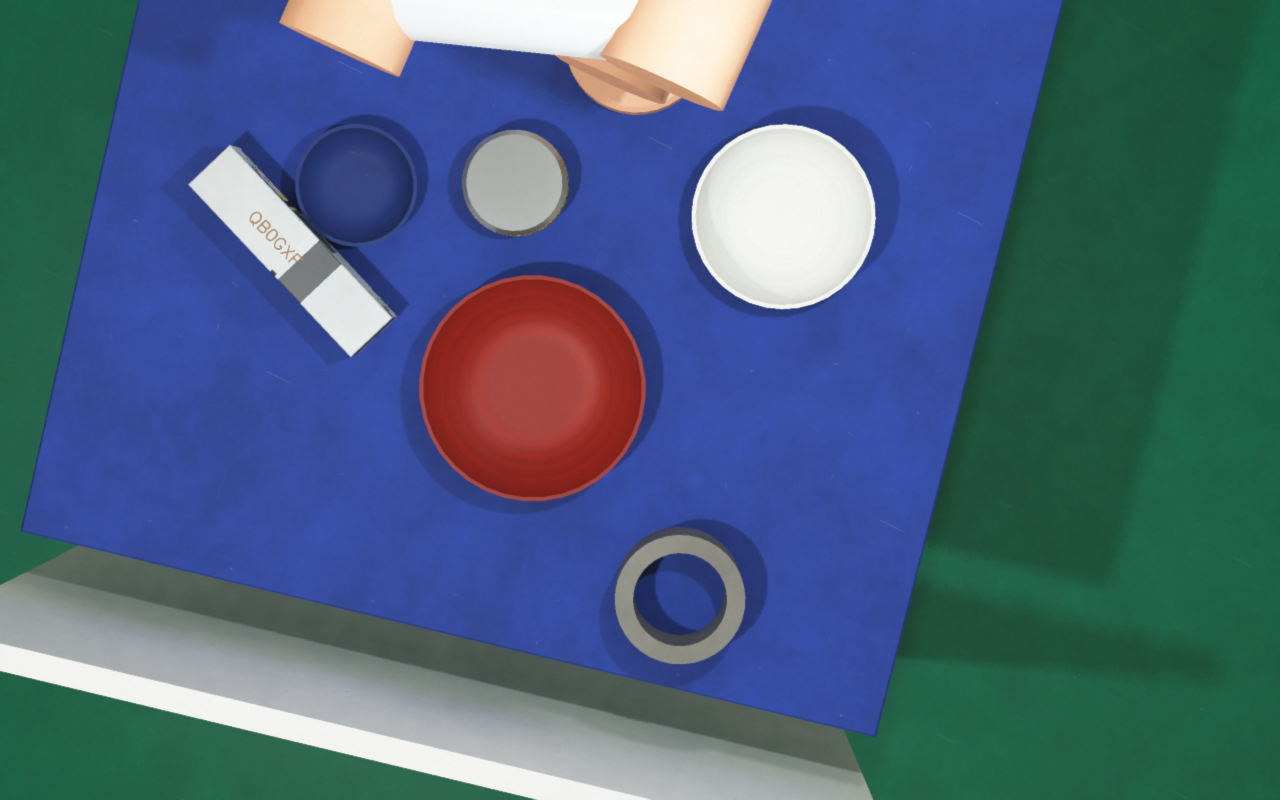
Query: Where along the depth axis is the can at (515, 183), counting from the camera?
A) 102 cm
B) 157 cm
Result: B
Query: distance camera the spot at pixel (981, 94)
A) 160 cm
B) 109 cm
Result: A
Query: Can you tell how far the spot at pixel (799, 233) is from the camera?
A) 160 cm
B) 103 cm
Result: A
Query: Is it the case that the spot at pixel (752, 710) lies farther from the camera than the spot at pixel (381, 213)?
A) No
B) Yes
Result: B
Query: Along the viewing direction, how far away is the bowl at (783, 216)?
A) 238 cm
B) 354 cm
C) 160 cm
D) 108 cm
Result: C
